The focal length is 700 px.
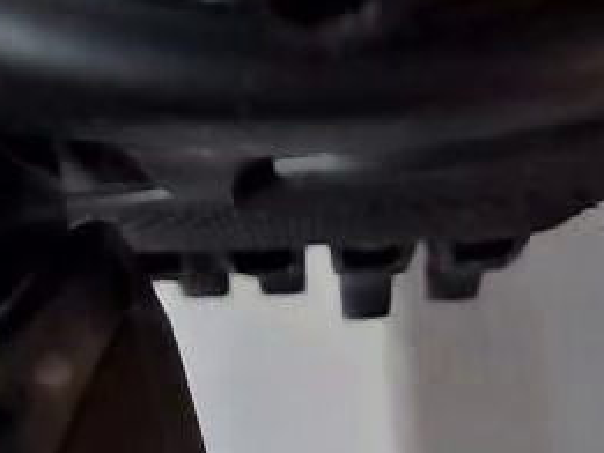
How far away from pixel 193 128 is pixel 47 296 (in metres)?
0.018

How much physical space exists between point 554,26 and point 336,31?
0.030 metres

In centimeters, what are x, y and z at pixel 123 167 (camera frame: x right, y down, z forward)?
(-1.6, -0.5, 6.3)

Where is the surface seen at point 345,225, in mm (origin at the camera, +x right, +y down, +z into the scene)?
(5, 0, 87)

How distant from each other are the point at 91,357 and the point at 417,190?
0.042 meters

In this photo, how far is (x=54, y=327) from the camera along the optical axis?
5.5 centimetres

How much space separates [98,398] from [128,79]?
2.5 centimetres

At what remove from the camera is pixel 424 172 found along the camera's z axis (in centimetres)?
7.6

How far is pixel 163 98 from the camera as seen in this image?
2.11 inches

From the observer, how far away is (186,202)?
0.236 ft

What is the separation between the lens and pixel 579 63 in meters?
0.077

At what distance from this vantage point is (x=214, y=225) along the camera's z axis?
81 mm

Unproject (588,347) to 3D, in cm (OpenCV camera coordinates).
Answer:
(6.4, 2.8, 15.9)

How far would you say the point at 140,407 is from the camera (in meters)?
0.061

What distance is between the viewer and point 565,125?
0.078 meters

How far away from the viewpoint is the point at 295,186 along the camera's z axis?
0.071 meters
